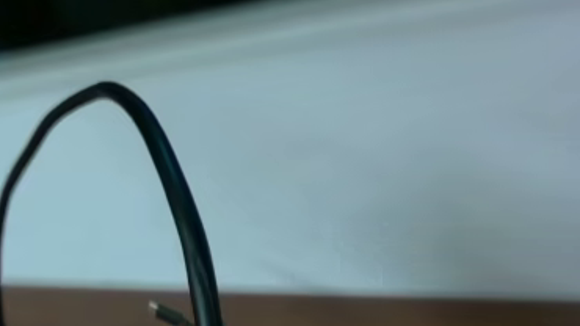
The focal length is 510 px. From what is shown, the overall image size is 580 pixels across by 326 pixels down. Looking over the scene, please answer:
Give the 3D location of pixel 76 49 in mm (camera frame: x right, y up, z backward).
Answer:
(-232, 124, -532)

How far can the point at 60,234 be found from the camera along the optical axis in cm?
69.6

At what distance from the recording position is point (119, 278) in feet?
2.432

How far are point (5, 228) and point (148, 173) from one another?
0.306 metres

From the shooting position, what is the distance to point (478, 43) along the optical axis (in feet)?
1.426

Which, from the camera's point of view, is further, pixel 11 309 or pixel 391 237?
pixel 11 309

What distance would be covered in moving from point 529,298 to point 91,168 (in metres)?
0.529

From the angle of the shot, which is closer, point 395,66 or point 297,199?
point 395,66

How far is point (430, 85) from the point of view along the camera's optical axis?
46.2 centimetres

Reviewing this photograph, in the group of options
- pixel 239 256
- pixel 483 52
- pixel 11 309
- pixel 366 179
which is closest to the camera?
pixel 483 52

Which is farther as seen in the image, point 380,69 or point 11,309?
point 11,309

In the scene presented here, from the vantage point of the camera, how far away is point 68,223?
0.675 metres

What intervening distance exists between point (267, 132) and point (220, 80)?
7.1cm

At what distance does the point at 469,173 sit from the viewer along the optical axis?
0.511 metres

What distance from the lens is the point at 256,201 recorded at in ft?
1.917

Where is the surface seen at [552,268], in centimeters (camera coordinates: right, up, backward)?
(27.1, -11.3, -57.6)

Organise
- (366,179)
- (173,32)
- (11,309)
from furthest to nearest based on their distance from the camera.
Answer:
(11,309)
(366,179)
(173,32)

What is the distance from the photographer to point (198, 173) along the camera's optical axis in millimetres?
568

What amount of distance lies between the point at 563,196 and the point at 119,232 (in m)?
0.508

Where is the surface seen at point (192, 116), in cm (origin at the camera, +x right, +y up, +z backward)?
(-10.1, 4.7, -51.9)

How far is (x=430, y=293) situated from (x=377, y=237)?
116 mm

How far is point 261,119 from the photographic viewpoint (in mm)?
509

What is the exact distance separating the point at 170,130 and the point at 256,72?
0.403 ft
